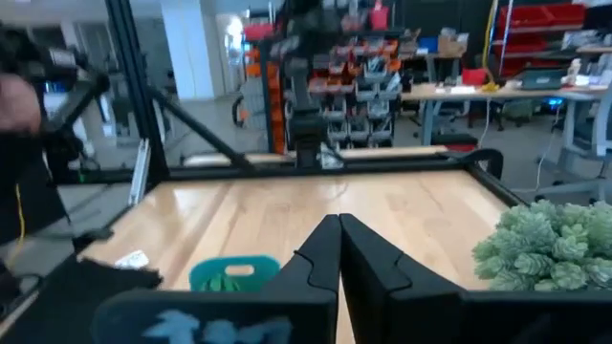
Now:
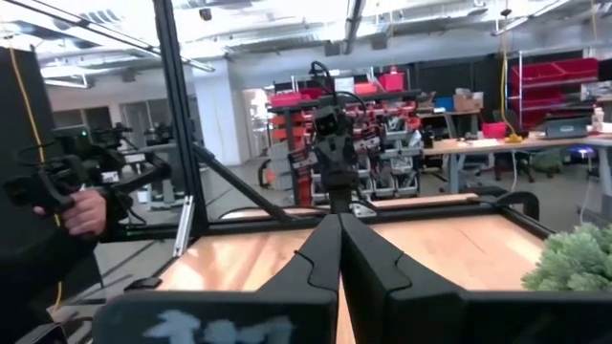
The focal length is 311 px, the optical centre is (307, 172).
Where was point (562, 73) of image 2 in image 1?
[549, 18]
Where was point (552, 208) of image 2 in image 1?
[514, 159]
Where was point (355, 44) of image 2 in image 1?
out of view
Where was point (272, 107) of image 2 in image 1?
[246, 38]
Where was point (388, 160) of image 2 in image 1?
[365, 102]
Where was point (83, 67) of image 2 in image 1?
out of view
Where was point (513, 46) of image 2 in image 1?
out of view
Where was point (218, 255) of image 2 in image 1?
[177, 204]
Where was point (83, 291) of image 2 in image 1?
[49, 227]
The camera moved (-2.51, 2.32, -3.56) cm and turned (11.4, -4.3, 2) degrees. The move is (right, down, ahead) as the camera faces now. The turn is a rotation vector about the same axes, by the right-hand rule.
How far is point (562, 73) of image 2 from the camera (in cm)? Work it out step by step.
Match in image 1: (549, 18)
Lens distortion: small
Corrected for the turn = (549, 18) rotated by (-11.4, 4.3, -2) degrees = (563, 74)
Parallax in x = 563 - 562 = 1 px, too small to triangulate
Depth by eye ≈ 331.9 cm
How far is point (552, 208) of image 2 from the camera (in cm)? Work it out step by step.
Match in image 1: (514, 159)
Lens distortion: small
Corrected for the turn = (514, 159) rotated by (-11.4, 4.3, -2) degrees = (552, 214)
Parallax in y = 214 - 208 = 6 px, too small to triangulate
Depth by eye ≈ 265.4 cm
